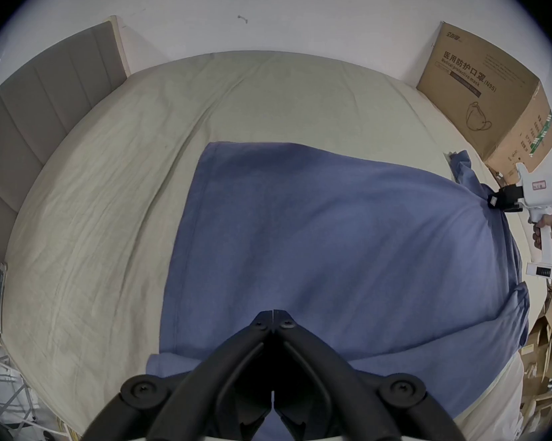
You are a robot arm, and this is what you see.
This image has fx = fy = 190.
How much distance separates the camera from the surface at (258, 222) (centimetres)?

around 18.3 centimetres

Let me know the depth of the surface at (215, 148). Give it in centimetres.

around 23.5 centimetres

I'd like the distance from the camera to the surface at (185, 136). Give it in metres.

around 0.250 metres

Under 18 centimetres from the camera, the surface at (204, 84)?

nope

